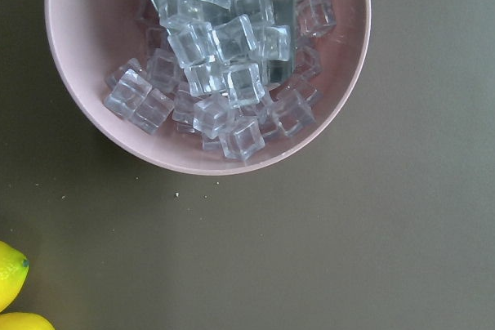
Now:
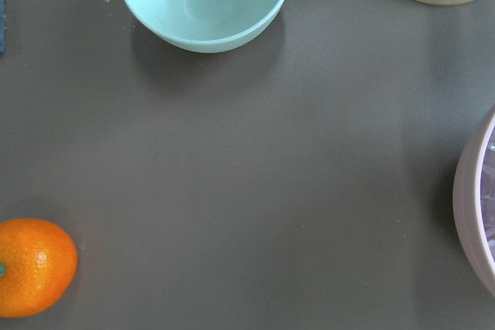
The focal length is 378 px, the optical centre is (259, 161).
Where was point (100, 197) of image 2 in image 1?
out of view
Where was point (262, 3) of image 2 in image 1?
out of view
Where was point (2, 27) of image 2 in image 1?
out of view
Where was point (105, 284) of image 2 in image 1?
out of view
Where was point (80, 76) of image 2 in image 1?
out of view
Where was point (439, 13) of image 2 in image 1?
out of view
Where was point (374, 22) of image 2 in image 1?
out of view
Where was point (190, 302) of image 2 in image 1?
out of view
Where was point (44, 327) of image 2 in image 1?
out of view
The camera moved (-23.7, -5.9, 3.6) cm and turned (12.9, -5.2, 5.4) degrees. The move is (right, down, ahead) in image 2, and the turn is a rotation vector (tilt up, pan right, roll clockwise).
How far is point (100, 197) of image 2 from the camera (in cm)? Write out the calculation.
Same point in image 1: out of view, so can't triangulate
Estimated depth ≈ 32.0 cm
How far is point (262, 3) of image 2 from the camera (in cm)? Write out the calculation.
Same point in image 1: out of view, so can't triangulate
Estimated depth ≈ 31.6 cm
